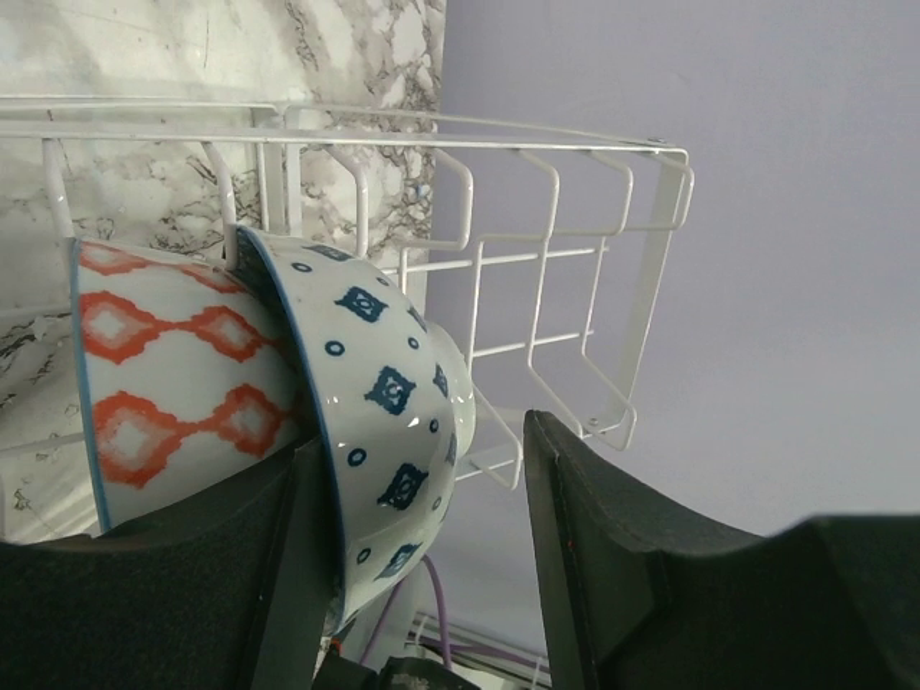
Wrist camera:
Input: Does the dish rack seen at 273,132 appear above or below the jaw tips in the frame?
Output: Above.
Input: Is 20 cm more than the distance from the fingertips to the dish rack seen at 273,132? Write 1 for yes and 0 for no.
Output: 1
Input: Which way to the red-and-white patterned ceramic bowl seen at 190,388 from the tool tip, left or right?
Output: Left.
